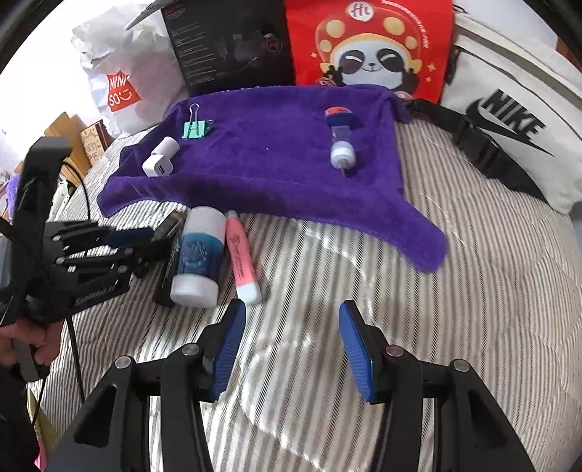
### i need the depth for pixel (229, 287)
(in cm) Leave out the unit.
17.6

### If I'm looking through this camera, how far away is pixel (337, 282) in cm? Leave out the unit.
16.7

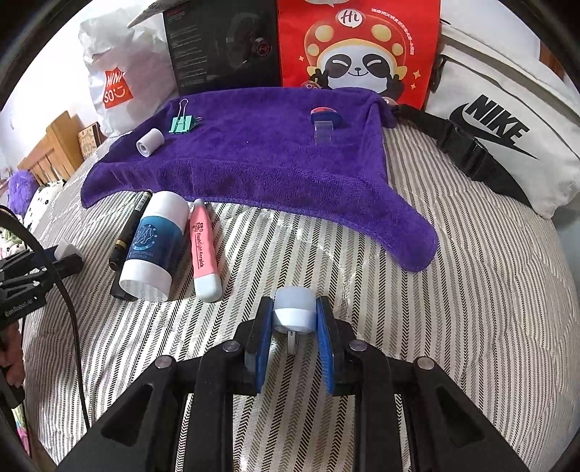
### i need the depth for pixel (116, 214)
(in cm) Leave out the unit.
18.5

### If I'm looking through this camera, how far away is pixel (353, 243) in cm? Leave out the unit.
15.0

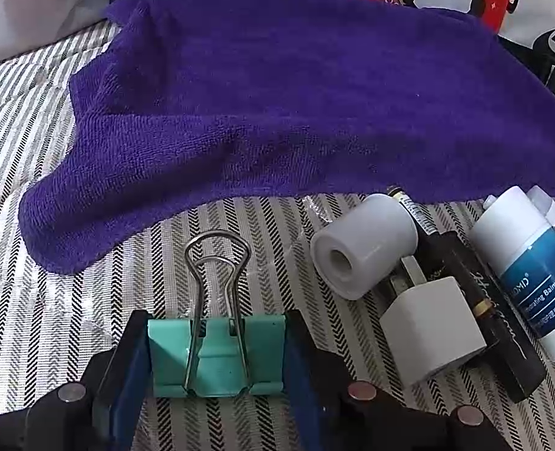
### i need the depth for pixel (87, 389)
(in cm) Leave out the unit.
6.9

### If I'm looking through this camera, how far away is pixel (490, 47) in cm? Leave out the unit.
29.3

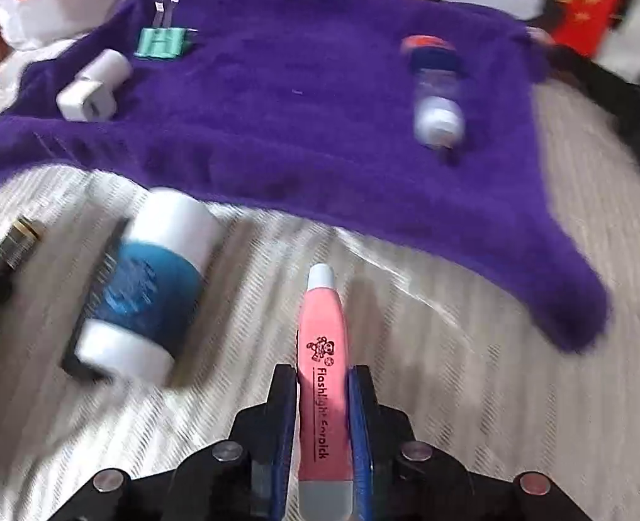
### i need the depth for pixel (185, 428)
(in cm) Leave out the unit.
13.1

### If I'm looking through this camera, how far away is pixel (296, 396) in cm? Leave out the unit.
10.7

